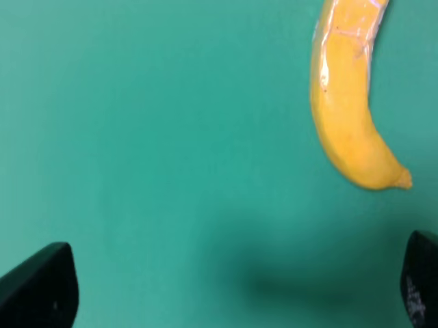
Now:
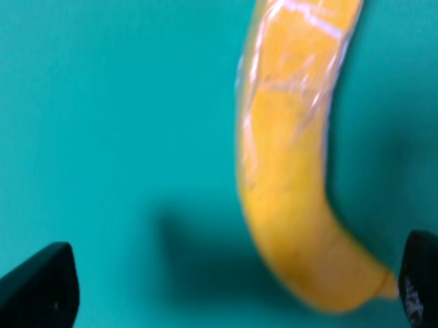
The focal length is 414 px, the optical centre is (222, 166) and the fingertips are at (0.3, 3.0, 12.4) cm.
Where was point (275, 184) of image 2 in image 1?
[339, 90]
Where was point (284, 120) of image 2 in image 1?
[345, 53]
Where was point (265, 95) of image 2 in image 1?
[335, 37]
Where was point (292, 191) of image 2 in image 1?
[349, 95]
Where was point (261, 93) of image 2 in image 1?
[332, 36]
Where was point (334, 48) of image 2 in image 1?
[376, 13]
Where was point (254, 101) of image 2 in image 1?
[328, 40]
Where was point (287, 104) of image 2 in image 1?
[348, 44]
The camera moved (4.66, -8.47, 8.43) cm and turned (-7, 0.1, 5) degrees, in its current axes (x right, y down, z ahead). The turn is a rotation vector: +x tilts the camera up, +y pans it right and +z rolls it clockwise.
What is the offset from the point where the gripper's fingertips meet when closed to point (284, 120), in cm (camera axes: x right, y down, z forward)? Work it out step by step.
Same point in image 1: (345, 53)
Lens distortion: small
Corrected for the turn = (345, 53) rotated by (7, -0.1, -5) degrees = (337, -14)
Shift in y = -14 - 120 = -134 px
Pixels from centre = -14 - 166 = -180 px
Depth = (focal length × move down - pixels from centre × move ahead) / shift = (414 × (-8.47) - (-180) × 8.43) / (-134) = (-3506.58 - (-1517.4)) / (-134) = -1989.18 / (-134) = 14.8 cm
Right of the camera = (x - centre x) × depth / focal length = (284 - 222) × 14.8 / 414 = 2.2 cm
Down from the camera = (y - centre y) × depth / focal length = (120 - 166) × 14.8 / 414 = -1.6 cm
From the fingertips = (right, down, depth) - fingertips = (2.2, -1.6, 14.8) - (0.3, 3.0, 12.4) = (1.9, -4.6, 2.4) cm
Between the fingers? no
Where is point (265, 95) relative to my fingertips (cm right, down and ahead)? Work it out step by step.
Same point in image 1: (335, 37)
Lens distortion: small
Corrected for the turn = (335, 37) rotated by (7, -0.1, -5) degrees = (325, -31)
Shift in y = -31 - 95 = -126 px
Pixels from centre = -31 - 166 = -197 px
Depth = (focal length × move down - pixels from centre × move ahead) / shift = (414 × (-8.47) - (-197) × 8.43) / (-126) = (-3506.58 - (-1660.71)) / (-126) = -1845.87 / (-126) = 14.6 cm
Right of the camera = (x - centre x) × depth / focal length = (265 - 222) × 14.6 / 414 = 1.5 cm
Down from the camera = (y - centre y) × depth / focal length = (95 - 166) × 14.6 / 414 = -2.5 cm
From the fingertips = (right, down, depth) - fingertips = (1.5, -2.5, 14.6) - (0.3, 3.0, 12.4) = (1.2, -5.5, 2.2) cm
Between the fingers? no
